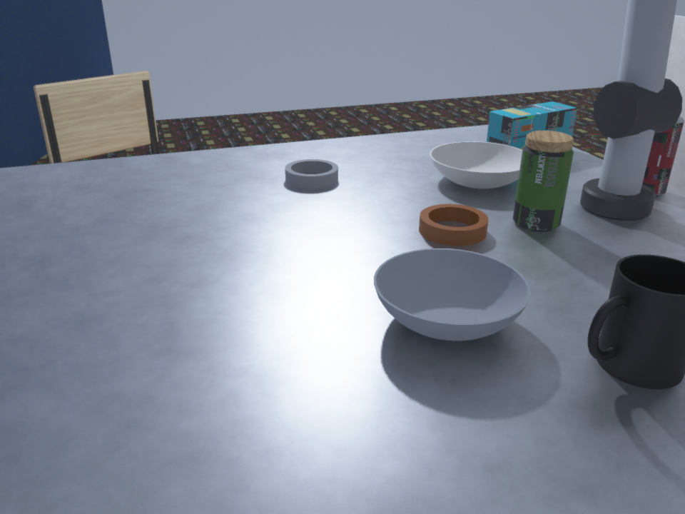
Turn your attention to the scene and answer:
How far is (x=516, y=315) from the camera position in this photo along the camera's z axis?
0.63m

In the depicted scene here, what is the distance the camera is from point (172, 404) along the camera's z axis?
0.57 metres

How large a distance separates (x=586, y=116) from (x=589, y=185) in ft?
15.18

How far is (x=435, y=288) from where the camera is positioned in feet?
2.47

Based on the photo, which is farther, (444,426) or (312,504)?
(444,426)

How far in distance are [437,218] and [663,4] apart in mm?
430

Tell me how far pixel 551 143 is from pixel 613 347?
358 millimetres

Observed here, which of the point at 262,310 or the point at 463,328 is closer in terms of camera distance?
the point at 463,328

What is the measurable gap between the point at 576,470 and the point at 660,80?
643mm

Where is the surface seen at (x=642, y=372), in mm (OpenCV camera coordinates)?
(290, 111, 593)

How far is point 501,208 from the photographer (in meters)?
1.01

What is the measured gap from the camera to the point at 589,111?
17.558ft

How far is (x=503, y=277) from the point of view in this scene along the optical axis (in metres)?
0.73

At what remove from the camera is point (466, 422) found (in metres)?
0.56

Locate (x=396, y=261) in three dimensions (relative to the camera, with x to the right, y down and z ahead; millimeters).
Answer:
(65, 6, 743)

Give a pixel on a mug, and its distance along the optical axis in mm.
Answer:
(643, 323), 574 mm

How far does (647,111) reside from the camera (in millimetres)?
893

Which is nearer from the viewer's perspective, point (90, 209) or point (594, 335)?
point (594, 335)
